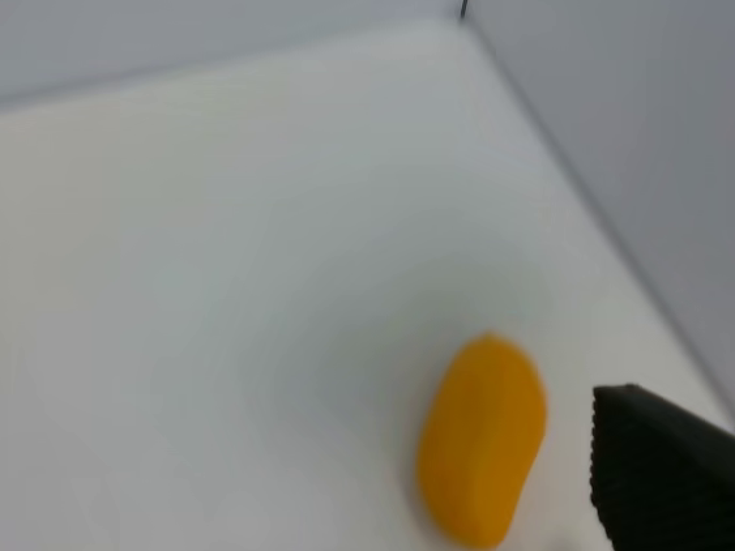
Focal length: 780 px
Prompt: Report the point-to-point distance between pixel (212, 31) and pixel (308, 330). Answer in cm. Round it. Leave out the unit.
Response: 27

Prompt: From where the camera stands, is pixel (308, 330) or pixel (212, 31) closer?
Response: pixel (308, 330)

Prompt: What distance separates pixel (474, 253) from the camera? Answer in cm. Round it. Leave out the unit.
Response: 56

